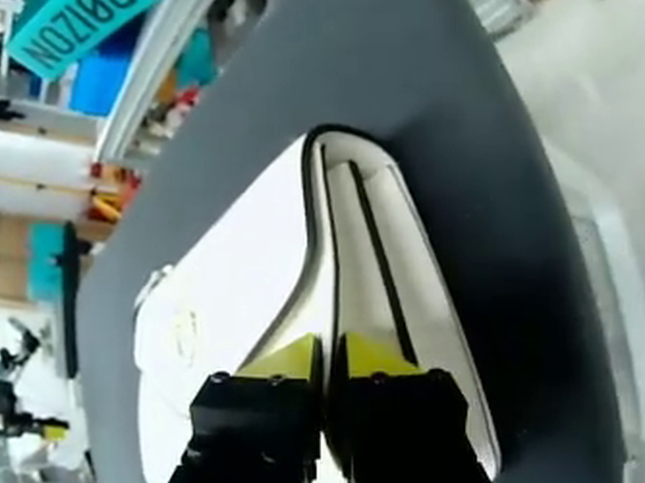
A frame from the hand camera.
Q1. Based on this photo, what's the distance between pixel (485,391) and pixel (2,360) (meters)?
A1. 1.919m

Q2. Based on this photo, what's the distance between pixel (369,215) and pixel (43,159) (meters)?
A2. 3.990m

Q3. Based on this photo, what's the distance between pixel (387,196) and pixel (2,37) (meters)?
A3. 3.862m

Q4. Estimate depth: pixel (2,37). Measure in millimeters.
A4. 2349mm

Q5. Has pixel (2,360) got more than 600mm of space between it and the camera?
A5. yes

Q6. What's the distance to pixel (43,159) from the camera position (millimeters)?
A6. 3097mm

